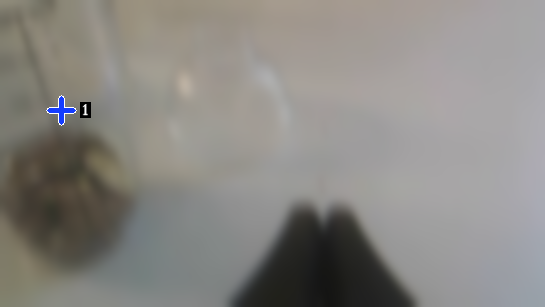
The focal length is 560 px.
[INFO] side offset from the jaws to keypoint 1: 4.3 in left
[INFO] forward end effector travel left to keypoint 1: 4.9 in
